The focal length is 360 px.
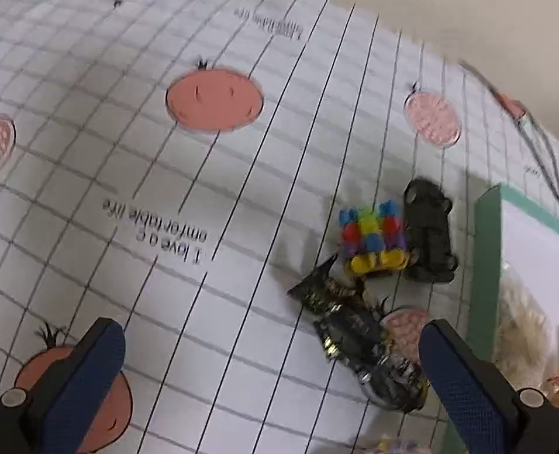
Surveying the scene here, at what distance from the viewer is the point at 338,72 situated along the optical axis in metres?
0.285

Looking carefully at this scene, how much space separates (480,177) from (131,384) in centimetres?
31.5

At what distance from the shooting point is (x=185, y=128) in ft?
0.742

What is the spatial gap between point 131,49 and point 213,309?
8.14 inches

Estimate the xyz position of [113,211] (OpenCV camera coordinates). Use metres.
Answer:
(-0.097, -0.009, 0.194)

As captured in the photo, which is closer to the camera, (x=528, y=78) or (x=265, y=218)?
(x=265, y=218)

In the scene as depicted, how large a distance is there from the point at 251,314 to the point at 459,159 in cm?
22.8

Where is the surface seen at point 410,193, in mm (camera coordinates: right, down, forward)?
(88, -22, 229)

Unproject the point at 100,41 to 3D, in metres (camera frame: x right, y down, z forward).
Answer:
(-0.143, -0.150, 0.236)

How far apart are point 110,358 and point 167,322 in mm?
89

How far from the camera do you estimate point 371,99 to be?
0.283 m

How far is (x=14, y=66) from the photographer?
0.207 m

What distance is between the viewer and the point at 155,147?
0.215 meters

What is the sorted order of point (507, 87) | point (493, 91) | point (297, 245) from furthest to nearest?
1. point (507, 87)
2. point (493, 91)
3. point (297, 245)

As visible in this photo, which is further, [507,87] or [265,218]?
[507,87]

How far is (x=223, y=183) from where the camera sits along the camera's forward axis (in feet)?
0.720

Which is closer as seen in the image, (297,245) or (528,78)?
(297,245)

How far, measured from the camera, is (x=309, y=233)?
0.223 meters

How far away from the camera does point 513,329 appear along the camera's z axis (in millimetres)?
205

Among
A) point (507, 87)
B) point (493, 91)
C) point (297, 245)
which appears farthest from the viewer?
point (507, 87)

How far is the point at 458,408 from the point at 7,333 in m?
0.212

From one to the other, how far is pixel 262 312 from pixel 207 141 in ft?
0.376

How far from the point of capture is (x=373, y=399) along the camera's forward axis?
19.4 cm
